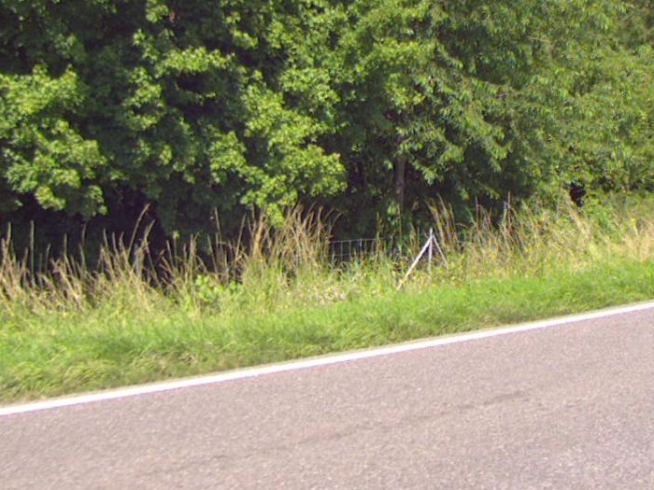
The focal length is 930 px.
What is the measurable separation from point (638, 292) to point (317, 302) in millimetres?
3566

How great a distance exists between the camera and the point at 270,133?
1148 cm

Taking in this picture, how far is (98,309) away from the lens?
914cm

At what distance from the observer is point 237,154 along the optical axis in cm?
1085

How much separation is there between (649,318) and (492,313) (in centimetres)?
146

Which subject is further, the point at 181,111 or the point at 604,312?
the point at 181,111

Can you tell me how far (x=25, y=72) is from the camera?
10.4 meters

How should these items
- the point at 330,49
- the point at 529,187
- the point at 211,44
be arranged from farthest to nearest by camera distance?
the point at 529,187
the point at 330,49
the point at 211,44

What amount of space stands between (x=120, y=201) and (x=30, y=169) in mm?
4307

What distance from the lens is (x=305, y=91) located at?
42.1 ft

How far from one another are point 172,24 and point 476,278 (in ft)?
16.0

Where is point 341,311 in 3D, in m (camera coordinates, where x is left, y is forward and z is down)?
(-0.11, 9.00, 0.60)

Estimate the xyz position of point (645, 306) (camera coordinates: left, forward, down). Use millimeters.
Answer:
(-3187, 9794, 586)

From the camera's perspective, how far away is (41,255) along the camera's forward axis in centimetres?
1248

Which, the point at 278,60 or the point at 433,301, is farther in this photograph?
the point at 278,60

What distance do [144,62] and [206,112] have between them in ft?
3.97

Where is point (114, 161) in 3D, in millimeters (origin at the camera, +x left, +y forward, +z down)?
(2505, 10682, -945)

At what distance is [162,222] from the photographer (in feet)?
37.7

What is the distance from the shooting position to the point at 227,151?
35.6 feet

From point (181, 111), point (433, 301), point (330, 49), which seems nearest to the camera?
point (433, 301)

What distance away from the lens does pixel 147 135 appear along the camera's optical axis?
10827 millimetres

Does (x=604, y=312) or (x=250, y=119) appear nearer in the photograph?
(x=604, y=312)

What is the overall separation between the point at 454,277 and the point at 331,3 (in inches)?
187
